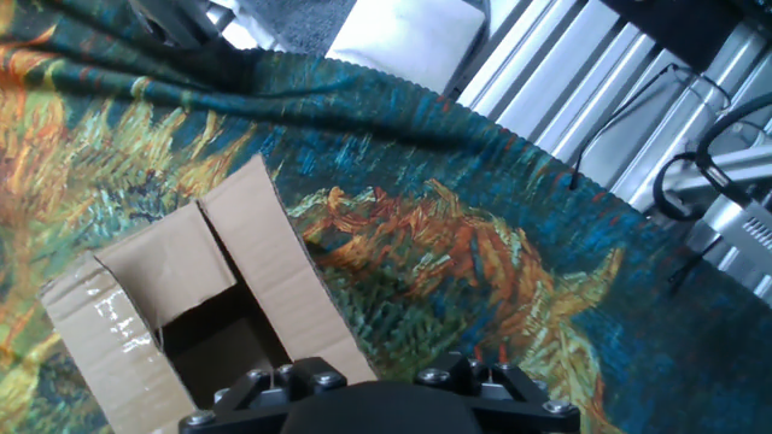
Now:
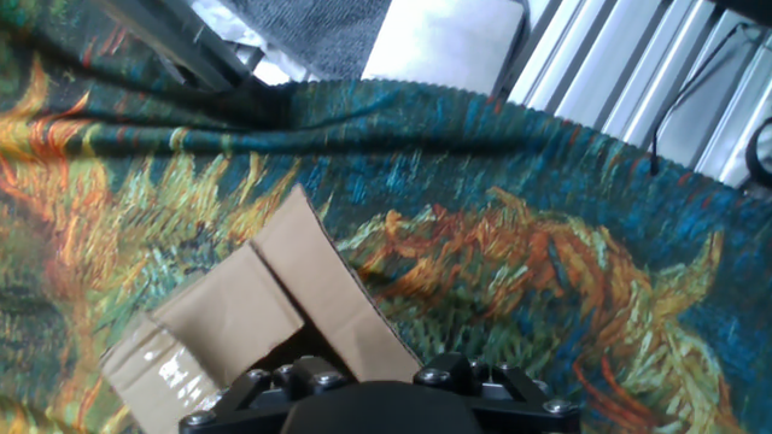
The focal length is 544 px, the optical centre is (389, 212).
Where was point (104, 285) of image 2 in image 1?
[48, 217]
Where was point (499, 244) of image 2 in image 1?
[429, 232]
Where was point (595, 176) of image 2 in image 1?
[522, 183]
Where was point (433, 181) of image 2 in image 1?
[378, 165]
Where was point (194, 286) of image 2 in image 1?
[139, 233]
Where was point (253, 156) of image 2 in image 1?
[211, 114]
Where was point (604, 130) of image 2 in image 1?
[537, 143]
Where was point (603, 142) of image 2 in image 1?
[534, 153]
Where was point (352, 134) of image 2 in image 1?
[309, 109]
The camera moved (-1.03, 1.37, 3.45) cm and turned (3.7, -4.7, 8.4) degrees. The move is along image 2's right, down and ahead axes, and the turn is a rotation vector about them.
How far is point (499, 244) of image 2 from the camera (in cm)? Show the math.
In image 1: (429, 232)
Lens distortion: small
Corrected for the turn = (429, 232) rotated by (-3.7, 4.7, -8.4) degrees = (479, 258)
Shift in x = 479 - 499 = -20 px
Pixels from centre = 479 - 389 = 90 px
Depth = (focal length × move right - pixels from centre × move ahead) / shift = (544 × (-1.03) - 90 × 3.45) / (-20) = (-560.32 - 310.5) / (-20) = -870.82 / (-20) = 43.5 cm
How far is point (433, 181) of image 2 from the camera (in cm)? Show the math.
In image 1: (378, 165)
Lens distortion: small
Corrected for the turn = (378, 165) rotated by (-3.7, 4.7, -8.4) degrees = (418, 199)
Shift in y = 199 - 181 = 18 px
Pixels from centre = 199 - 212 = -13 px
Depth = (focal length × move down - pixels from centre × move ahead) / shift = (544 × 1.37 - (-13) × 3.45) / 18 = (745.28 - (-44.85)) / 18 = 790.13 / 18 = 43.9 cm
